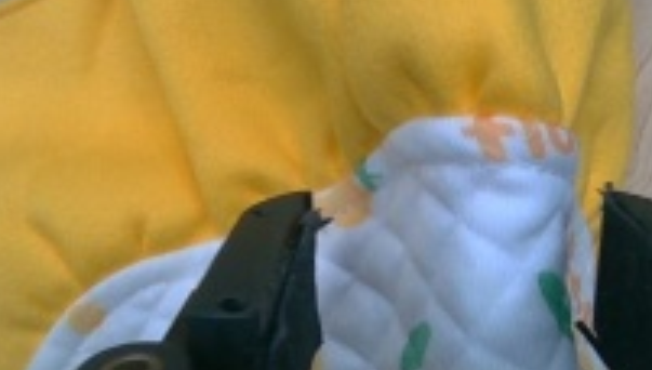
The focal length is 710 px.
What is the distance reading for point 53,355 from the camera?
140 millimetres

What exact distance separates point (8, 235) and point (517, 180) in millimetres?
119

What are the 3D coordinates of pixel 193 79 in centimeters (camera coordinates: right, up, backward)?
(-2.9, 2.4, -16.2)

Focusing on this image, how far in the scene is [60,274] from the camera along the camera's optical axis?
0.15m

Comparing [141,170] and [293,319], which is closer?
[293,319]

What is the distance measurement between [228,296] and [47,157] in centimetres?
11.2

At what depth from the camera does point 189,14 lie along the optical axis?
0.546 ft

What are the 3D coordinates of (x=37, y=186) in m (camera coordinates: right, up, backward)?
(-0.065, -0.001, -0.166)

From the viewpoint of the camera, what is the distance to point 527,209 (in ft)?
0.26

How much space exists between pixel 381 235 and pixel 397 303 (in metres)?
0.01

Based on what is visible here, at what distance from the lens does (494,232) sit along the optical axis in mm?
79

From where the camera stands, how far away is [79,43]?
0.19m

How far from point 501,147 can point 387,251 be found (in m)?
0.02

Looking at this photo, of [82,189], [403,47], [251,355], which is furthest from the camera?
[82,189]

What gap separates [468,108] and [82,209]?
0.10m

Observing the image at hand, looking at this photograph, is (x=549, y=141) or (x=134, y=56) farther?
(x=134, y=56)

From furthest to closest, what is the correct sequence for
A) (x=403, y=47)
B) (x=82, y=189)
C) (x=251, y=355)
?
(x=82, y=189)
(x=403, y=47)
(x=251, y=355)

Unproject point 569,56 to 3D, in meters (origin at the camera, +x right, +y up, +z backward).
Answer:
(0.038, 0.020, -0.106)

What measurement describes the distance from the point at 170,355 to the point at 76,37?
13.8cm

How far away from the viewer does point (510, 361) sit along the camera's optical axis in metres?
0.08

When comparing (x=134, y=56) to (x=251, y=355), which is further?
(x=134, y=56)

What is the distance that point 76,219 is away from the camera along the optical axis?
158mm

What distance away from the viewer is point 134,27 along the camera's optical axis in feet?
0.61
